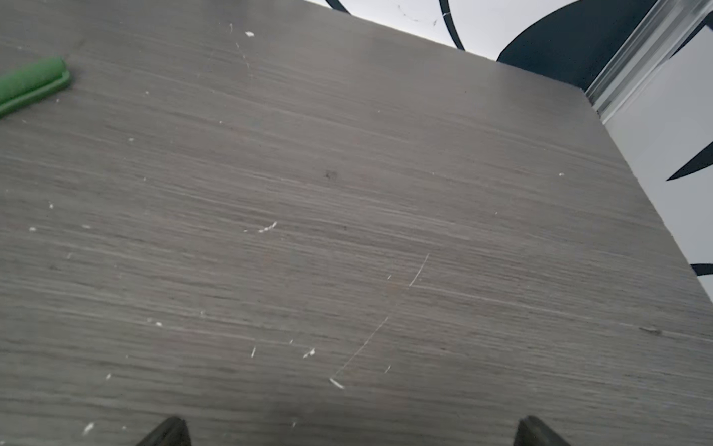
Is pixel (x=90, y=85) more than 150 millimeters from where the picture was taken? Yes.
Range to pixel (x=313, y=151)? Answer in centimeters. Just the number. 24.6
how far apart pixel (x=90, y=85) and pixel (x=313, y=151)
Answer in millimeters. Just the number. 154
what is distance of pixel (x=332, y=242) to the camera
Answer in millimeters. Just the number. 201
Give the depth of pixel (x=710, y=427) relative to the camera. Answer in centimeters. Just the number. 19.1
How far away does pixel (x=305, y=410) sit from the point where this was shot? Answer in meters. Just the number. 0.143
